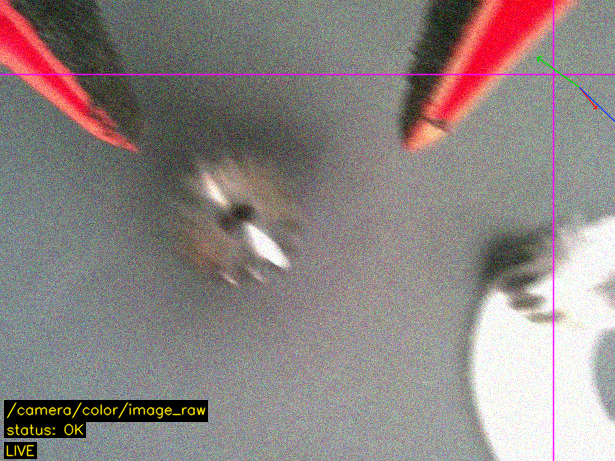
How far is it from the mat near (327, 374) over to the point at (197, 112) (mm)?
147 millimetres
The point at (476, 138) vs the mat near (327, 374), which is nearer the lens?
the mat near (327, 374)
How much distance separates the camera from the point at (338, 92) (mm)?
203 millimetres
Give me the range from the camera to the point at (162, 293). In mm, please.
165 millimetres
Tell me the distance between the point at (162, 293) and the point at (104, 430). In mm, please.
60 millimetres
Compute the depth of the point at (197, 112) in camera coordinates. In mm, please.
197 millimetres
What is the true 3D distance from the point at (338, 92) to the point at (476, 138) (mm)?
77 millimetres
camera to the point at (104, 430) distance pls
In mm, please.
151 millimetres
